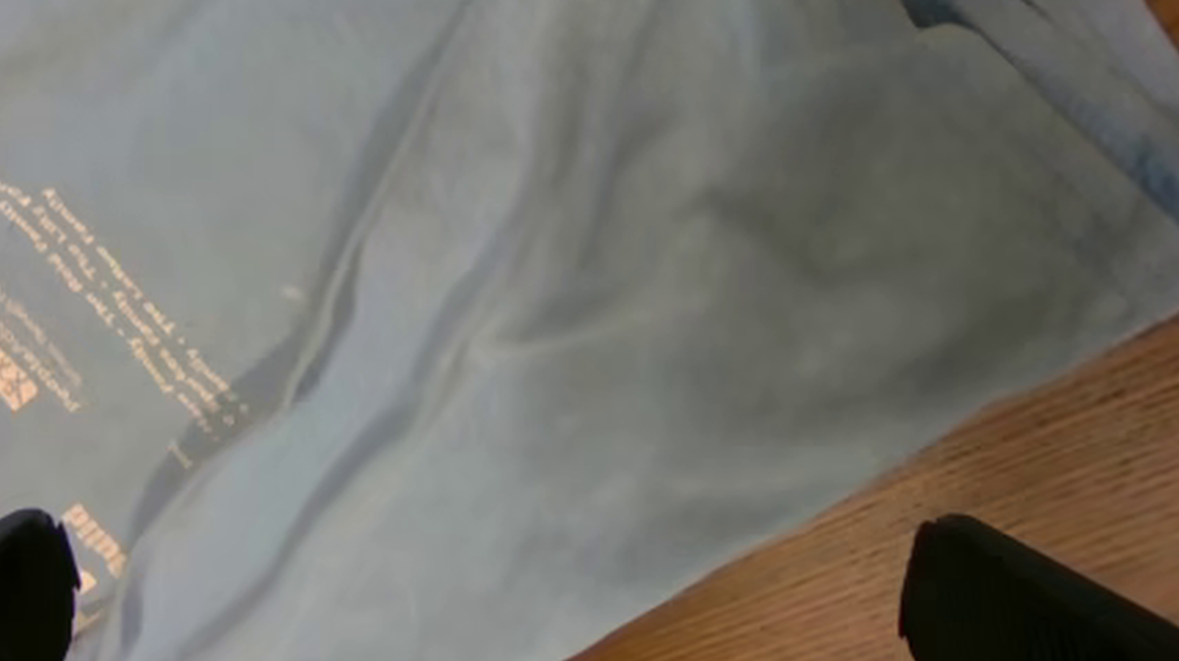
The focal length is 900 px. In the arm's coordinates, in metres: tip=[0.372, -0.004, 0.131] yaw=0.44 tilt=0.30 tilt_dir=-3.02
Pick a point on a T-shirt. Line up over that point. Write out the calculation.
T-shirt: pixel (370, 163)
Where the gripper would land: (652, 197)
Gap right in the image ≈ -0.077 m
Gap up in the image ≈ 0.002 m
Image right, in the arm's axes = (cos(yaw), sin(yaw)) = (cos(0.44), sin(0.44)) = (0.905, 0.426)
Image up, in the arm's axes = (-sin(yaw), cos(yaw)) = (-0.426, 0.905)
Move = gap right × image right + gap up × image up = -0.077 × (0.905, 0.426) + 0.002 × (-0.426, 0.905) = (-0.071, -0.031) m
Goal = tip + move = (0.372, -0.004) + (-0.071, -0.031) = (0.301, -0.035) m
Distance to move = √((-0.071)² + (-0.031)²) = 0.077 m
Lined up already (within 0.02 m)? 0.077 ≥ 0.02, so no
